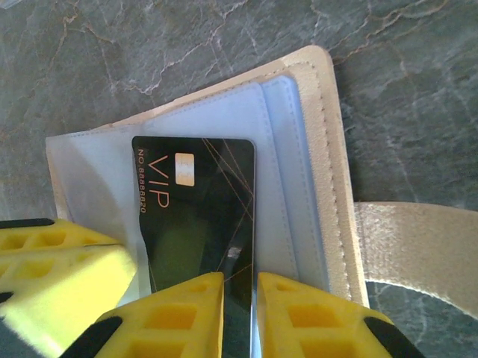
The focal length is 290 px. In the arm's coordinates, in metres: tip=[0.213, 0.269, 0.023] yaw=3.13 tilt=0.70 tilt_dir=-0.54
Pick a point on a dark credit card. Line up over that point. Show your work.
Dark credit card: at (196, 180)
Spot straight below the gripper: (243, 285)
Offset right in the image ≈ -0.017 m
Offset up in the image ≈ 0.033 m
Image right, in the arm's axes = (cos(yaw), sin(yaw)) = (cos(3.13), sin(3.13)) = (-1.000, 0.012)
Image up, in the arm's axes = (-sin(yaw), cos(yaw)) = (-0.012, -1.000)
Move = offset right × image right + offset up × image up = -0.017 × (-1.000, 0.012) + 0.033 × (-0.012, -1.000) = (0.017, -0.033) m
Target = tip + move = (0.213, 0.269) + (0.017, -0.033) = (0.230, 0.236) m
Length of the move = √(0.017² + (-0.033)²) = 0.037 m
Lined up already (within 0.02 m)? 0.037 ≥ 0.02, so no
